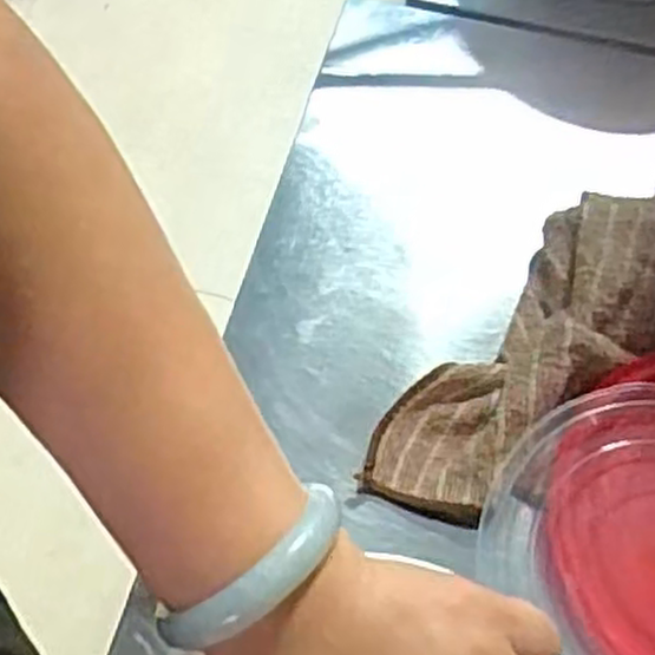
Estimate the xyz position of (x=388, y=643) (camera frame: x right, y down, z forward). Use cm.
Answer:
(1.8, 9.6, 28.3)

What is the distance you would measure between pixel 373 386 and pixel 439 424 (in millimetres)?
37

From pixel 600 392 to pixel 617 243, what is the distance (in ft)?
0.244

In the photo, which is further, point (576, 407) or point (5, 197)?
point (576, 407)

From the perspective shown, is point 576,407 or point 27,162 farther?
point 576,407

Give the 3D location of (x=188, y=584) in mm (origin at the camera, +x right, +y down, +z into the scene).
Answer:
(-41, 76, 272)

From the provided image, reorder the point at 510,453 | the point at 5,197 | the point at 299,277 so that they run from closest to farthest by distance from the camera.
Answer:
the point at 5,197
the point at 510,453
the point at 299,277

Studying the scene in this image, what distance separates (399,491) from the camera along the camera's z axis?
42.0cm

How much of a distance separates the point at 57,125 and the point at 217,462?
0.354ft

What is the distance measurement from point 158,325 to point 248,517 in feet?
0.204

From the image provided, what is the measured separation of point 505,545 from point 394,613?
13.3 centimetres

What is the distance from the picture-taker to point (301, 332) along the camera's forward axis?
462 mm

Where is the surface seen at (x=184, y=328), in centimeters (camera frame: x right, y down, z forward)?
(-4.3, 0.0, 27.5)

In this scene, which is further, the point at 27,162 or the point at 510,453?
the point at 510,453

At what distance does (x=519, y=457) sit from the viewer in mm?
410

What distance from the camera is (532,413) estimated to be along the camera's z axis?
41.4cm

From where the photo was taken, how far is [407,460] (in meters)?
0.426

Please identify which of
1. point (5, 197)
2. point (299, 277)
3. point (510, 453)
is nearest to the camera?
point (5, 197)

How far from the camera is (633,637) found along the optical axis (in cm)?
38.6

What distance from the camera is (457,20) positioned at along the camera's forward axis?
57.6 cm

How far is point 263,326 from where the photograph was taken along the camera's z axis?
0.460 meters

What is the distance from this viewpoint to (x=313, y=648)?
0.278 m

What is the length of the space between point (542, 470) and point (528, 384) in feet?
0.127
